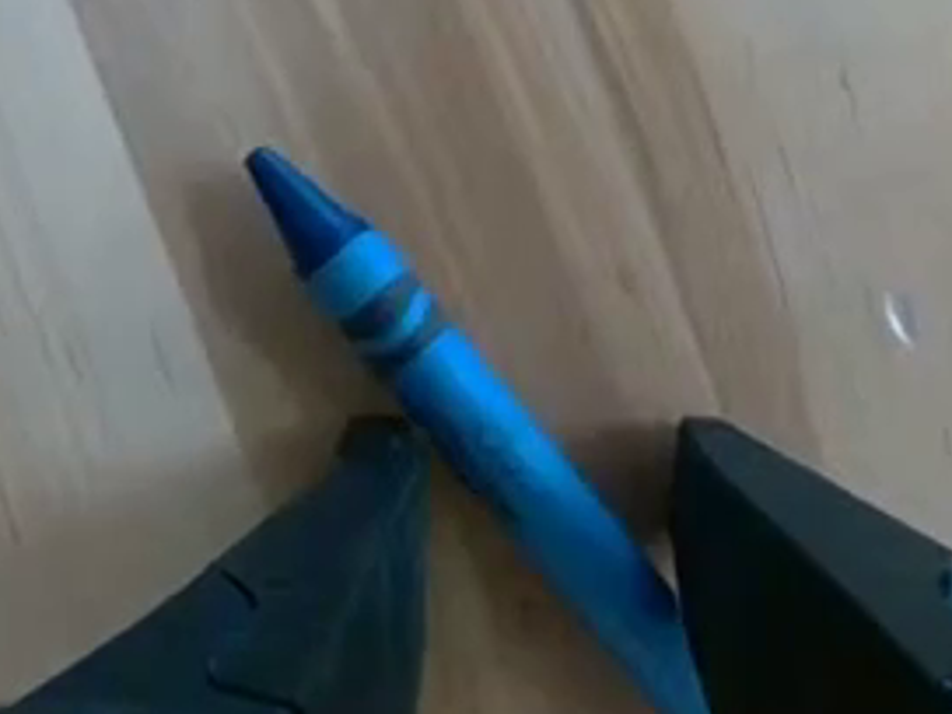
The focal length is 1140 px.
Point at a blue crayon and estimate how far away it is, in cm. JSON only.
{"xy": [456, 400], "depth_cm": 9.2}
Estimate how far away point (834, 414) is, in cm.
10.0
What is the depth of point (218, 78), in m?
0.09
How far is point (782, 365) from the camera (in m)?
0.10
